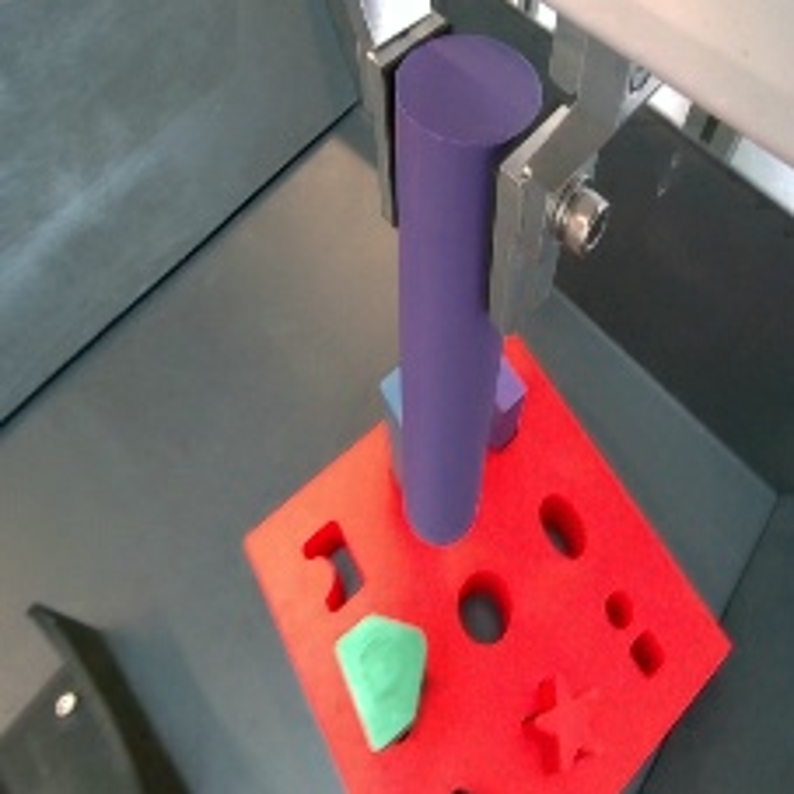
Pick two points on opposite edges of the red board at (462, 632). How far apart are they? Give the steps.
True size ≈ 23.3 cm
Edges: (322, 729), (640, 512)
Size in the image = sqrt((640 - 322)^2 + (729 - 512)^2) = 385 px
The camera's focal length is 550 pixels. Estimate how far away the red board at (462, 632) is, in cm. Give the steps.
Distance = focal length * true size / size in the image = 550 * 23.3 / 385 = 33.3 cm
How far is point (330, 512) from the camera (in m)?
0.377
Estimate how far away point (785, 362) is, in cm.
38.2
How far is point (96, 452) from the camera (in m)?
0.444
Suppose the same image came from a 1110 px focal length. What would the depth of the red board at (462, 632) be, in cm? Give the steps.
Distance = focal length * true size / size in the image = 1110 * 23.3 / 385 = 67.2 cm
